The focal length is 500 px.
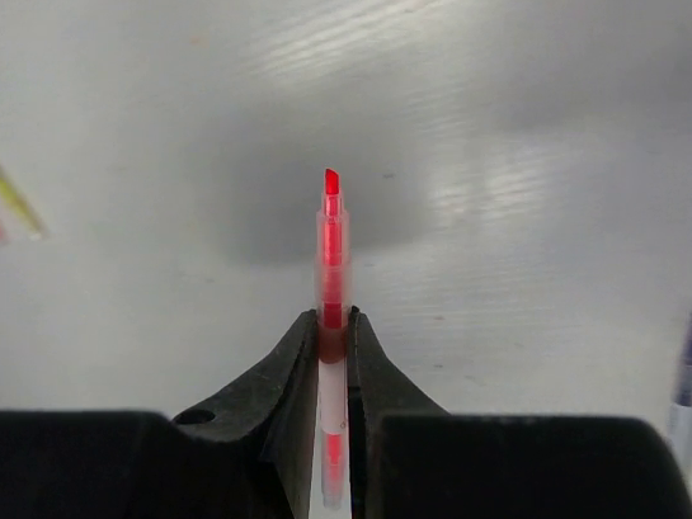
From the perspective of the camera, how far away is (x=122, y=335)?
40.4 centimetres

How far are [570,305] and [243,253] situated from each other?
0.586ft

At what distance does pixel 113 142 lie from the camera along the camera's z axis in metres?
0.299

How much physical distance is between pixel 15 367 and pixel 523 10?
59.2cm

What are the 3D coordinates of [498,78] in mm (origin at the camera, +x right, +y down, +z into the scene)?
(58, -69, 187)

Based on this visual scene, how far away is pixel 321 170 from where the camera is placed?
0.795ft

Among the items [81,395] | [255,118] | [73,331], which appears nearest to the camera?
[255,118]

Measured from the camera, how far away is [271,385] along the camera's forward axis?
0.292 ft

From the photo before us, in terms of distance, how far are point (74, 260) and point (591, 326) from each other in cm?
35.7

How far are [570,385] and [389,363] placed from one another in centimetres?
17.4

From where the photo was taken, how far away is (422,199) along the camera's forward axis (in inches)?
8.91

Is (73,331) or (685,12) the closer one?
(685,12)

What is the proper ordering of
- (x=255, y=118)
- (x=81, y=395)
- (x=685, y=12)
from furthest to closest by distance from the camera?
(x=81, y=395) → (x=255, y=118) → (x=685, y=12)

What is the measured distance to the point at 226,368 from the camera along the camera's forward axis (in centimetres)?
36.0

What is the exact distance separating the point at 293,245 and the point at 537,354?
13.7cm

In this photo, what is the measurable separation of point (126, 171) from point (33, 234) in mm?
141

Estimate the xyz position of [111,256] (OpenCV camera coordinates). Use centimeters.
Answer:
(-16.8, -0.2, 35.8)

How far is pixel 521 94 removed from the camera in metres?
0.186

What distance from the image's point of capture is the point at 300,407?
0.258 ft

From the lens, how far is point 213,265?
31.2 centimetres

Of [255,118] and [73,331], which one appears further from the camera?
[73,331]

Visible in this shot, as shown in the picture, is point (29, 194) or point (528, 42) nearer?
point (528, 42)

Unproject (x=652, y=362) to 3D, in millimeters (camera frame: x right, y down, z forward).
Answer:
(133, 45, 213)
